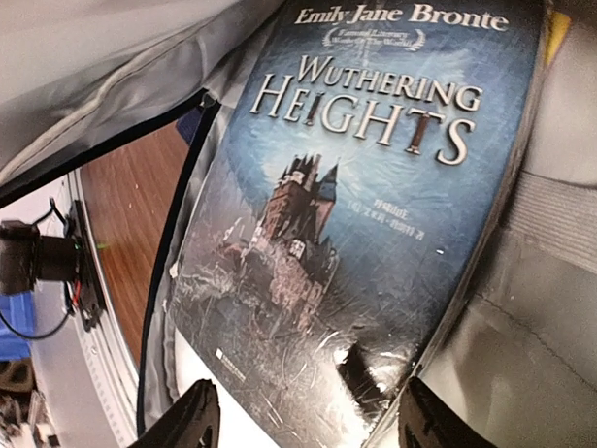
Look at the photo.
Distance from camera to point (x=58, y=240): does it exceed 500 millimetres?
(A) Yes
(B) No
(B)
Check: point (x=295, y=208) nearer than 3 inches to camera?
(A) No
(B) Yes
(A)
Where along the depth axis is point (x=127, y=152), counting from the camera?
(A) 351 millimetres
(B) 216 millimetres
(A)
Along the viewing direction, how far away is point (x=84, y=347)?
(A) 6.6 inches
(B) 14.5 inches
(B)
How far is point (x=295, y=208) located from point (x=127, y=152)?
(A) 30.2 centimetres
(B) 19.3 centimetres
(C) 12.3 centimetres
(A)
